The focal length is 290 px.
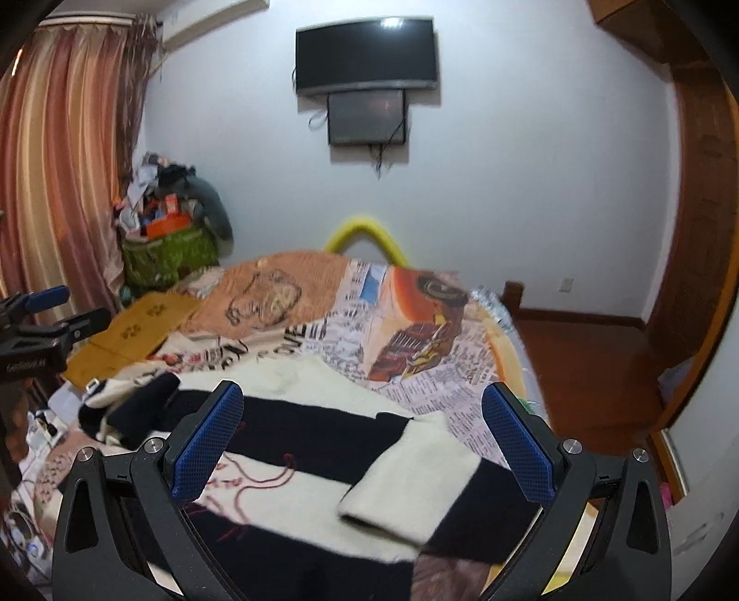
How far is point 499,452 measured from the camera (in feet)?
0.923

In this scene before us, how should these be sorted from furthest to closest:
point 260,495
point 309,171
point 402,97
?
point 309,171 → point 402,97 → point 260,495

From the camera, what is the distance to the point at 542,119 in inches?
40.89

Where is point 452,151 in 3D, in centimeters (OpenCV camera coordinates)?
(47.1, -79.9, 125.1)

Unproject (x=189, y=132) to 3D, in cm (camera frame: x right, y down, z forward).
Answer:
(-114.4, -116.8, 138.9)

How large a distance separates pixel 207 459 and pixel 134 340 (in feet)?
2.739

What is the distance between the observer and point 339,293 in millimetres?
747

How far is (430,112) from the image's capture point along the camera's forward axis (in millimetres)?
1172

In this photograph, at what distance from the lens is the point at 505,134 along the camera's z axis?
3.742ft

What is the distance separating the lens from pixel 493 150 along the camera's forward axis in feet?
3.933

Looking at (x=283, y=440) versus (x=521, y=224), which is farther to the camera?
(x=521, y=224)

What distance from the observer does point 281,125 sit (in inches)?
52.18

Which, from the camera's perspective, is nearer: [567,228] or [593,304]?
[567,228]

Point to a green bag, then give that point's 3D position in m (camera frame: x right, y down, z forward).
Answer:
[171,251], at (-1.061, -0.317, 1.326)

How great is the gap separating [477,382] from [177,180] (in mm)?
1775

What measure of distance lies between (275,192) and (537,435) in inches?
67.12

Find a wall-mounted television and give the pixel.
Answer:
(368, 55)

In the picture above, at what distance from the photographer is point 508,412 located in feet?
0.303

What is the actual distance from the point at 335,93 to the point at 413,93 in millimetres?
398
